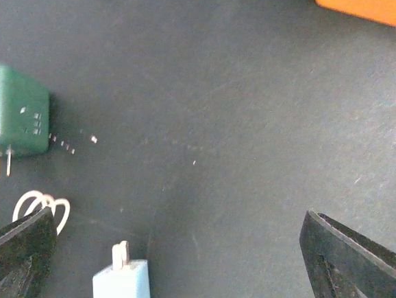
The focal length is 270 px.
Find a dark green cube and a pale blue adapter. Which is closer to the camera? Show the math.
Dark green cube: pixel (2, 109), depth ≈ 18.1 cm
Pale blue adapter: pixel (123, 281), depth ≈ 15.6 cm
Compare the depths: 15.6 < 18.1
Closer to the camera: pale blue adapter
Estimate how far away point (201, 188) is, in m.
0.200
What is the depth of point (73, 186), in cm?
21.8
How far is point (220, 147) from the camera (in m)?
0.203
